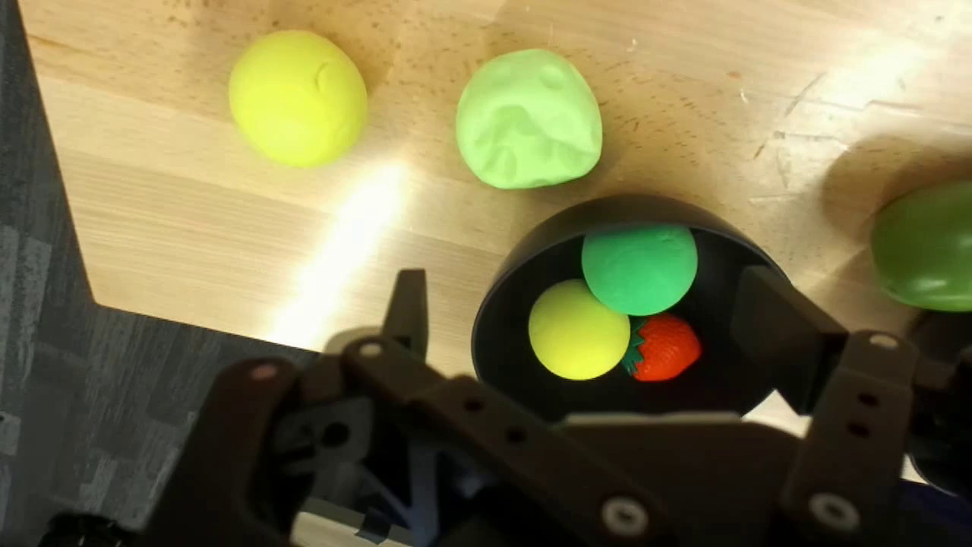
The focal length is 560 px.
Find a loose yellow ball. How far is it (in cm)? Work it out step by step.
Location: (298, 99)
Opposite edges: (255, 148), (340, 49)
Span in pixels = √((340 - 255)² + (148 - 49)²) = 130 px
Physical span ≈ 5.8 cm
Distance from the camera = focal length · physical span / span in pixels = 560 · 5.8 / 130 = 25.0 cm
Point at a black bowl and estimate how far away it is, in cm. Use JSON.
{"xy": [503, 338], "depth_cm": 32.4}
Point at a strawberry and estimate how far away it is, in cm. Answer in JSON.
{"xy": [667, 348], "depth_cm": 32.2}
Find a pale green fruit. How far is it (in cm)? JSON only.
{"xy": [530, 120], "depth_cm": 23.6}
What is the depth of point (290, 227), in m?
0.337
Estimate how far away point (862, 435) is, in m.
0.084
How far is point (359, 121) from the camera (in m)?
0.251
